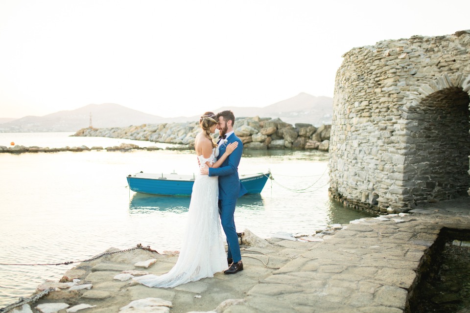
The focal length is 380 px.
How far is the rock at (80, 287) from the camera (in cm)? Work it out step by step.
Opposite edges: (69, 288), (92, 286)
Physical size: about 24.5 cm
Size in pixels = sqrt((92 - 69)^2 + (288 - 286)^2) = 23 px
Depth = focal length * physical size / size in pixels = 380 * 24.5 / 23 = 404.8 cm
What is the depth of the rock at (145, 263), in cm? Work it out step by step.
Opposite edges: (134, 265), (156, 260)
Physical size: about 28.9 cm
Size in pixels = sqrt((156 - 134)^2 + (265 - 260)^2) = 23 px
Depth = focal length * physical size / size in pixels = 380 * 28.9 / 23 = 477.5 cm
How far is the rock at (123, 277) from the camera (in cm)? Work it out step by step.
Opposite edges: (113, 277), (133, 277)
Physical size: about 22.9 cm
Size in pixels = 133 - 113 = 20 px
Depth = focal length * physical size / size in pixels = 380 * 22.9 / 20 = 435.1 cm
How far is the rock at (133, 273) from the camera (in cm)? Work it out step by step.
Opposite edges: (122, 273), (148, 273)
Physical size: about 31.3 cm
Size in pixels = 148 - 122 = 26 px
Depth = focal length * physical size / size in pixels = 380 * 31.3 / 26 = 457.5 cm
